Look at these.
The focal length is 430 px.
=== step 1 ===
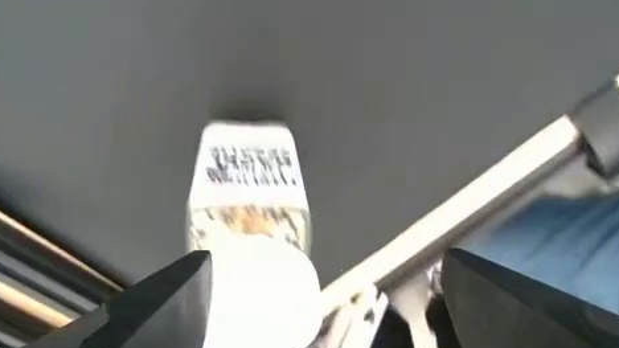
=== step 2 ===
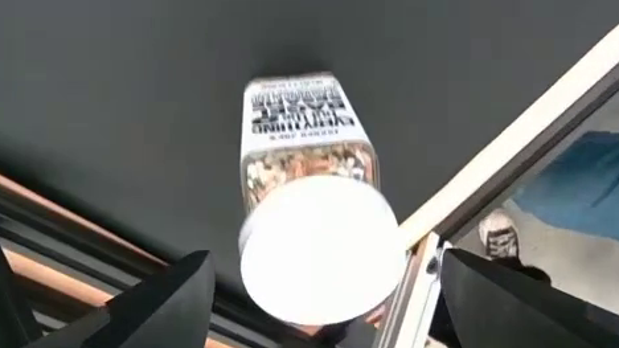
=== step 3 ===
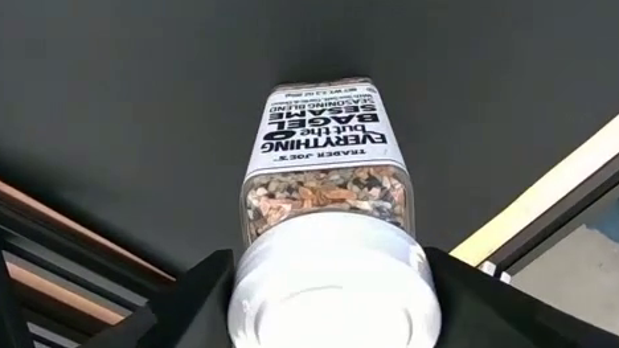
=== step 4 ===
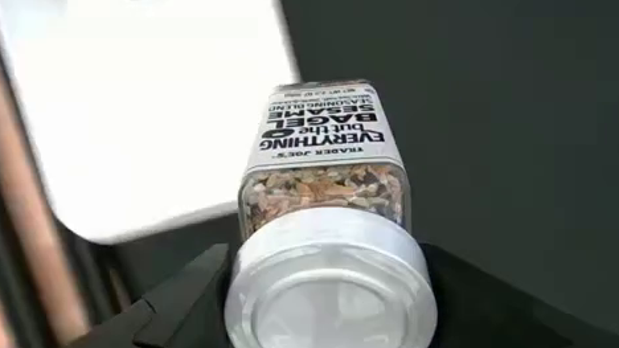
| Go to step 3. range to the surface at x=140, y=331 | 6.2 centimetres |
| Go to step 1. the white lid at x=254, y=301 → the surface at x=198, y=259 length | 3.8 centimetres |
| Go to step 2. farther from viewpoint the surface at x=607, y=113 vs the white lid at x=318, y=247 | the surface at x=607, y=113 |
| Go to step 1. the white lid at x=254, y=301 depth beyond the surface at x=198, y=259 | 3.1 centimetres |
